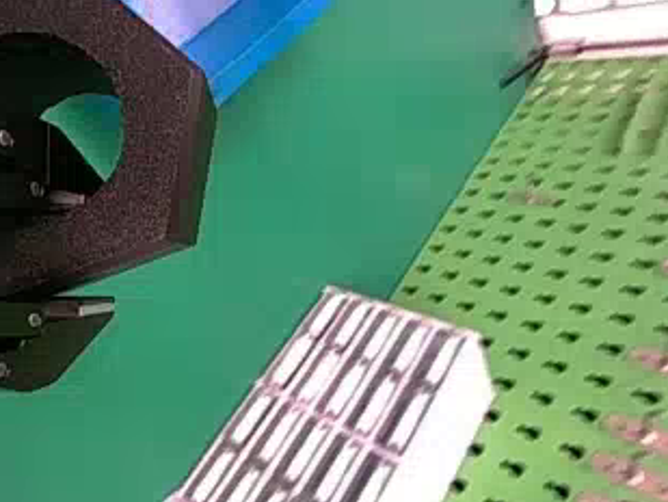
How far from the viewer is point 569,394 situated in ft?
1.967

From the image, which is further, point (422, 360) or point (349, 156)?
point (349, 156)

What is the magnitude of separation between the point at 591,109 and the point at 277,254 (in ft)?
2.457

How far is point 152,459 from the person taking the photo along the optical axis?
49.3cm

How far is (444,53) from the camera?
0.784 metres

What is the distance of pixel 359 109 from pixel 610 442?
508mm

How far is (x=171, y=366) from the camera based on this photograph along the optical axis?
1.610 feet

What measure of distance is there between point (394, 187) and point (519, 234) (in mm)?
233

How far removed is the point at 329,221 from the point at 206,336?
0.759 ft

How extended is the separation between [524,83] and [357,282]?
665mm

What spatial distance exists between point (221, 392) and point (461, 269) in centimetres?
44.5

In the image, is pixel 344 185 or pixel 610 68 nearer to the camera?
pixel 344 185

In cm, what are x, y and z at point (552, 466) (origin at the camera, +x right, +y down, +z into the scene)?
(25.2, 24.9, 55.1)

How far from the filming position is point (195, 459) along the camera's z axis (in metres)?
0.542

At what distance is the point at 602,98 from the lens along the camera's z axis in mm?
969

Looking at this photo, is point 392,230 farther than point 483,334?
Yes

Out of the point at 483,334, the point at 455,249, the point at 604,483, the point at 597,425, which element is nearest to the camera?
the point at 604,483

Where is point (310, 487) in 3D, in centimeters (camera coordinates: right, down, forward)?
(-2.5, 24.3, 47.3)

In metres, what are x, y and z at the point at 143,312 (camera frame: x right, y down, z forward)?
(-0.189, 0.061, 0.451)

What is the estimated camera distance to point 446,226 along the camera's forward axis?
877 millimetres

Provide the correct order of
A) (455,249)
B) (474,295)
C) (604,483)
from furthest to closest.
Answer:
(455,249)
(474,295)
(604,483)

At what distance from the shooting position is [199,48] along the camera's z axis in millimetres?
396

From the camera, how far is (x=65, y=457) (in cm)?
41.5
